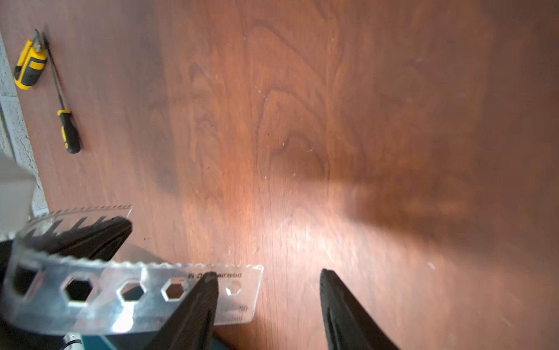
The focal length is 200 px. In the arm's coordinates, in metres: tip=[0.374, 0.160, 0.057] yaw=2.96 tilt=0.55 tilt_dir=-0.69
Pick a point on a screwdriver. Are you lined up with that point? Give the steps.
Screwdriver: pixel (70, 136)
Going straight down, the gripper lands at: (304, 239)
Offset right in the image ≈ -0.351 m
Offset up in the image ≈ 0.057 m
Image right, in the arm's axes = (cos(yaw), sin(yaw)) = (cos(2.96), sin(2.96)) = (-0.984, 0.181)
Image up, in the arm's axes = (-sin(yaw), cos(yaw)) = (-0.181, -0.984)
Move = offset right × image right + offset up × image up = -0.351 × (-0.984, 0.181) + 0.057 × (-0.181, -0.984) = (0.335, -0.120) m
Goal = tip + move = (0.374, 0.160) + (0.335, -0.120) = (0.709, 0.040) m
Distance to move = √(0.335² + (-0.120)²) = 0.356 m
Lined up (within 0.02 m)? 0.356 ≥ 0.02, so no
